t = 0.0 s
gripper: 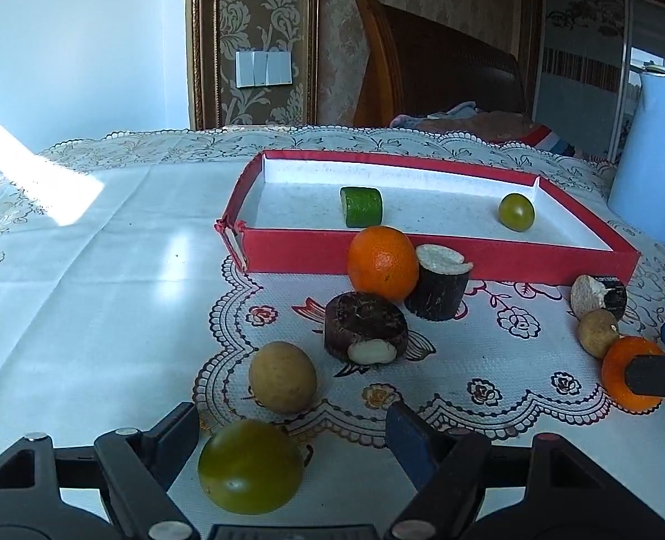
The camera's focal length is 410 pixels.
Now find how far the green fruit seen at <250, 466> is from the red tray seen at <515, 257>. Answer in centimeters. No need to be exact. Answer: 22 centimeters
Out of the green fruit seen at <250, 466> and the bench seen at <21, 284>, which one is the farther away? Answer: The bench
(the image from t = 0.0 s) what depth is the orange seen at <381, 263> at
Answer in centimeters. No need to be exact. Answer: 21 centimeters
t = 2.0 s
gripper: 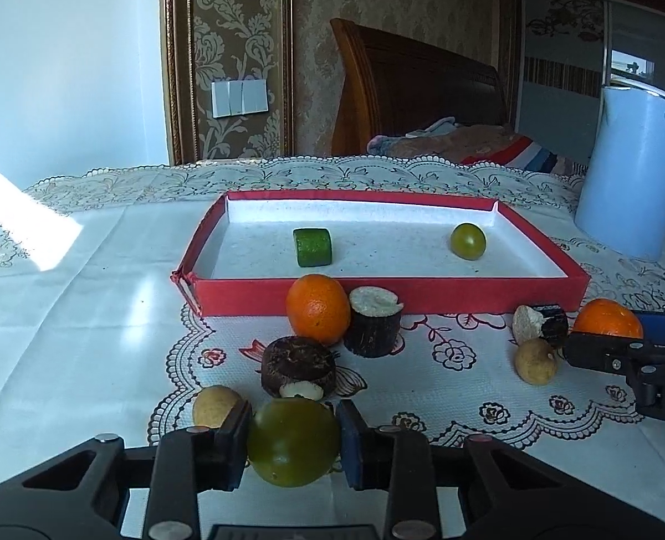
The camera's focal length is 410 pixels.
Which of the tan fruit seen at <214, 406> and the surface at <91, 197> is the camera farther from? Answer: The surface at <91, 197>
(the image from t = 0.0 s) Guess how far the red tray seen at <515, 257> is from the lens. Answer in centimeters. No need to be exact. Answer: 26 centimeters
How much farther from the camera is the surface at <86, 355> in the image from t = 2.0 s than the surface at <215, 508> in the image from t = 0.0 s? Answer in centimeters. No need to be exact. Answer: 11 centimeters
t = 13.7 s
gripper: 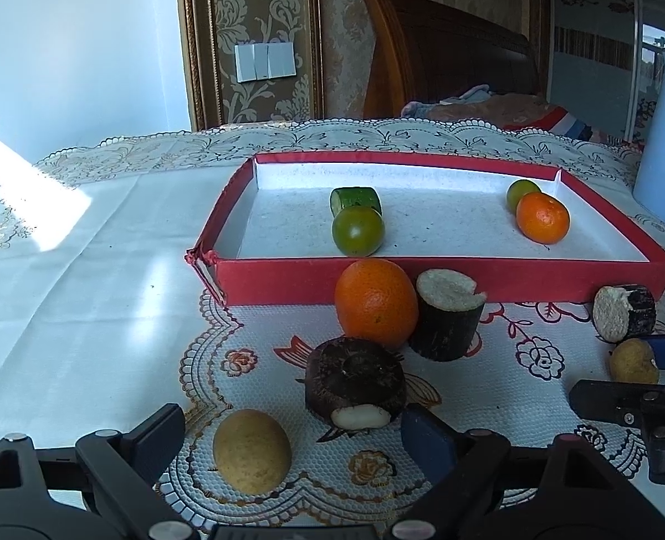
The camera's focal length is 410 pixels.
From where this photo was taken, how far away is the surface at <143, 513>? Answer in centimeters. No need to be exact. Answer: 6 centimeters
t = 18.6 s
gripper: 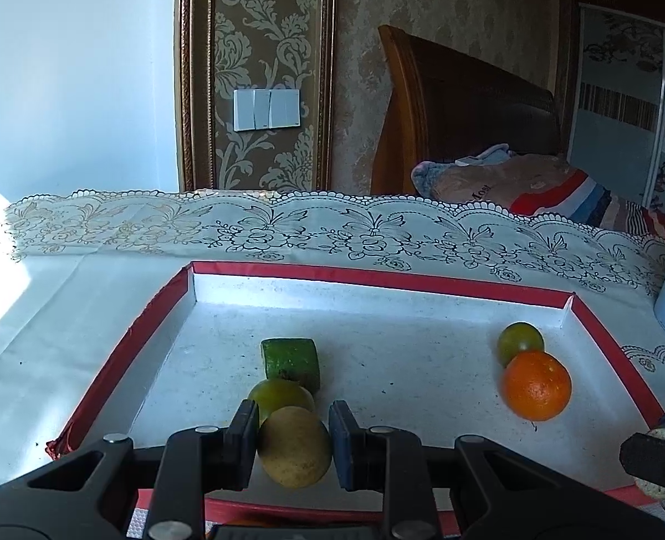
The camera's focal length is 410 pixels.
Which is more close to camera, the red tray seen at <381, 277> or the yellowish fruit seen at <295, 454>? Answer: The yellowish fruit
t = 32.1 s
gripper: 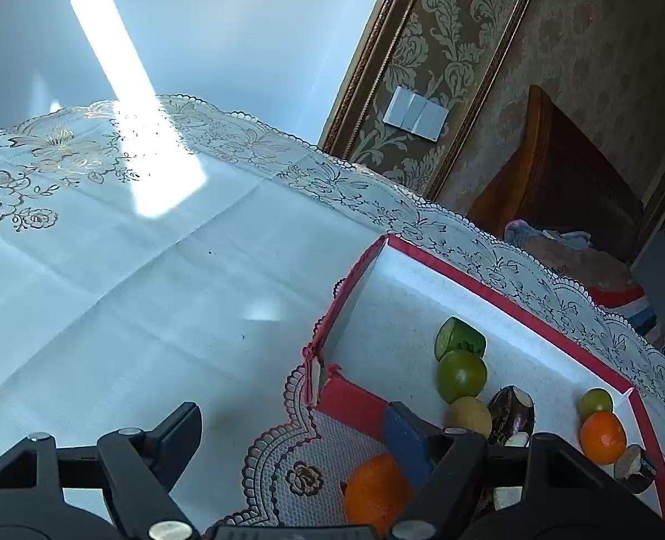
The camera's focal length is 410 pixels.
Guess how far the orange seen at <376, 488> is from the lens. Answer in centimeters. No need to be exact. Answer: 15 centimeters
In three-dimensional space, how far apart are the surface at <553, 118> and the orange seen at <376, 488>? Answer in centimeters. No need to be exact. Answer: 131 centimeters
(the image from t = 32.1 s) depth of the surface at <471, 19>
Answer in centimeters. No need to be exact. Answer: 79 centimeters
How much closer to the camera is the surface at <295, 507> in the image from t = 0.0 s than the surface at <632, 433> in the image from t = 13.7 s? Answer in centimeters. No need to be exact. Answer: 2 centimeters
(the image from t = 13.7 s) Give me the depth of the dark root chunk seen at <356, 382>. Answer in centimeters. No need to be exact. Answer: 16 centimeters
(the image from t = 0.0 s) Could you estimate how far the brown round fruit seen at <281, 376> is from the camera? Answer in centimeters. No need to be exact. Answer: 16 centimeters
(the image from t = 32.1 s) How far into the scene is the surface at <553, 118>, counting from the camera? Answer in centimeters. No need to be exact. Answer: 111 centimeters
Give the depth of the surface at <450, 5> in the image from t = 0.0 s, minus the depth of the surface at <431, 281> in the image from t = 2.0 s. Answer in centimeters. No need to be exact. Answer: 129 centimeters
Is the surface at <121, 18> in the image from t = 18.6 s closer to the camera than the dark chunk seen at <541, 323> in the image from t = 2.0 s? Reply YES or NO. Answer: NO
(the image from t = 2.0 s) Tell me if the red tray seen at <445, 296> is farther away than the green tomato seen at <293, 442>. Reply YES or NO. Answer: YES
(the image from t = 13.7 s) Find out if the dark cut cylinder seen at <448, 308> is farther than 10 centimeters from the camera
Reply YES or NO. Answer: YES
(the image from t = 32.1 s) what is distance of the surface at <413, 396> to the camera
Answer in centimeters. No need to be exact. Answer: 24 centimeters
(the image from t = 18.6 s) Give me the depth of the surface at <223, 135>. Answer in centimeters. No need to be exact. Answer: 80 centimeters
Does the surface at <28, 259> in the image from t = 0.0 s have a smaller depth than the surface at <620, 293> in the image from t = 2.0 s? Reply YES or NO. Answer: YES
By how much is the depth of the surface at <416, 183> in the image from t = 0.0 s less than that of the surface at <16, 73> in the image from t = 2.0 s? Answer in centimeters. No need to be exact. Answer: 15 centimeters
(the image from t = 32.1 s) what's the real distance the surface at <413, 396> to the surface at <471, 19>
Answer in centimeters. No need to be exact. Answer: 90 centimeters
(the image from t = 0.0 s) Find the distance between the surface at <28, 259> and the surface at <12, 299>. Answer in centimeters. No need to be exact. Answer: 6 centimeters
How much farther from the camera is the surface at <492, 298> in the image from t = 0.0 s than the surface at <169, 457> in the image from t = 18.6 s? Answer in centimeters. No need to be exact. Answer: 18 centimeters
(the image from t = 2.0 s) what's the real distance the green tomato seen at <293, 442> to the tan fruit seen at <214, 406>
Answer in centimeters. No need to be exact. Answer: 7 centimeters
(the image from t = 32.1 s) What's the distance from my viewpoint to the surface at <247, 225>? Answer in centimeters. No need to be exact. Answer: 34 centimeters
